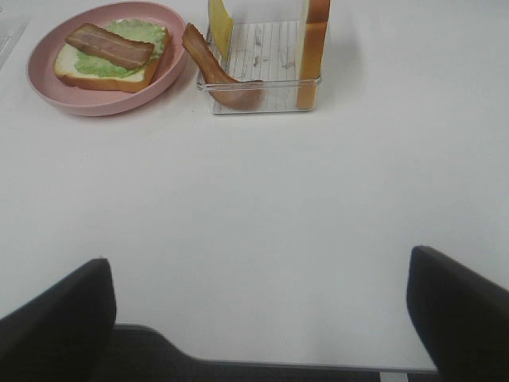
**Question:** How far to the left or right of where the gripper is pointing is the plate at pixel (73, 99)?
**Answer:** 0.213 meters left

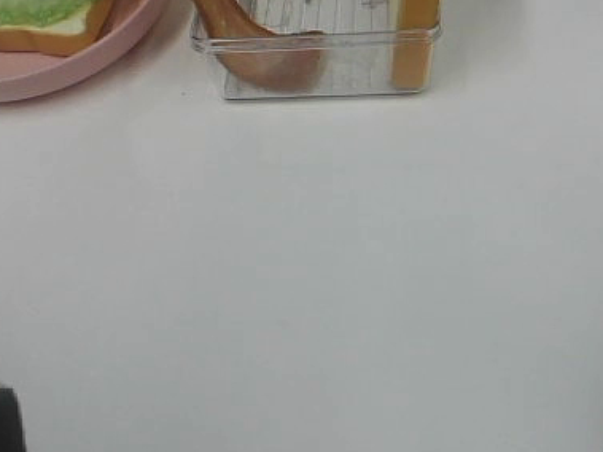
**Question:** How far to the left or right of where the gripper is pointing is the bread slice at pixel (61, 38)?
**Answer:** 0.137 meters left

